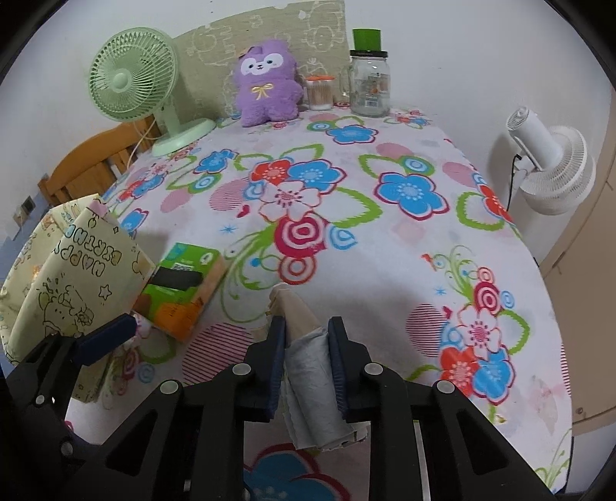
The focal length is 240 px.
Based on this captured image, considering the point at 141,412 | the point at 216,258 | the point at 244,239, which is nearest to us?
the point at 141,412

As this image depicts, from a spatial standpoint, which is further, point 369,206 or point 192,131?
point 192,131

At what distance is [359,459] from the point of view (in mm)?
96

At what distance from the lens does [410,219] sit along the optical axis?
0.668ft

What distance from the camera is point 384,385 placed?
6.8cm

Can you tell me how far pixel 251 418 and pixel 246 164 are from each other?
31.5 cm

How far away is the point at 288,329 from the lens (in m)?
0.120

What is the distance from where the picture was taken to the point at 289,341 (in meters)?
0.115

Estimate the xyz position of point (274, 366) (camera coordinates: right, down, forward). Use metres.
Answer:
(-0.012, 0.039, 0.083)

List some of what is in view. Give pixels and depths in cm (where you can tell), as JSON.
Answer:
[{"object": "wooden chair", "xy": [89, 162]}, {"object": "flower-patterned tablecloth", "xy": [385, 270], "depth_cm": 17.4}, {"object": "rolled grey cloth", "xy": [316, 393], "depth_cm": 9.8}, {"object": "plain white wall", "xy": [443, 50]}]

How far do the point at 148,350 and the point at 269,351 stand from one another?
0.434ft

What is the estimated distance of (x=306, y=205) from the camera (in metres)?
0.228

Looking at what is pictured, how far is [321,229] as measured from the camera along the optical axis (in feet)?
0.681

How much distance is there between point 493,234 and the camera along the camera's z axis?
0.180 meters

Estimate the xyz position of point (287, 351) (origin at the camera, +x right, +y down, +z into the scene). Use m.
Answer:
(-0.009, 0.043, 0.112)

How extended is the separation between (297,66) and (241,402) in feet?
2.057

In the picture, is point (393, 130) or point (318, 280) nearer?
point (318, 280)

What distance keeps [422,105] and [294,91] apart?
33.9 cm
